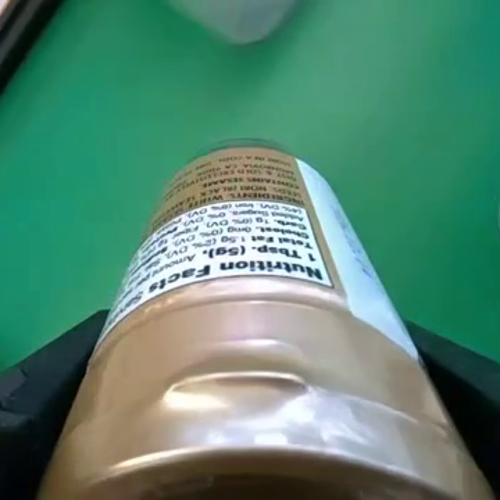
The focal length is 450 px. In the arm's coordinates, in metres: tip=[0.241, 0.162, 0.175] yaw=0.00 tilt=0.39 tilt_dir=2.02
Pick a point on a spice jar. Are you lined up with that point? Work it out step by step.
Spice jar: at (240, 264)
Going straight down, the gripper lands at: (230, 332)
Offset right in the picture ≈ 0.005 m
Offset up in the picture ≈ 0.017 m
Picture right, in the arm's axes = (cos(yaw), sin(yaw)) = (cos(0.00), sin(0.00)) = (1.000, 0.000)
Picture up, in the arm's axes = (-sin(yaw), cos(yaw)) = (0.000, 1.000)
Move = offset right × picture right + offset up × picture up = 0.005 × (1.000, 0.000) + 0.017 × (0.000, 1.000) = (0.005, 0.017) m
Goal = tip + move = (0.241, 0.162) + (0.005, 0.017) = (0.246, 0.179) m
Distance to move = √(0.005² + 0.017²) = 0.018 m
Lined up (within 0.02 m)? 0.018 < 0.02, so yes
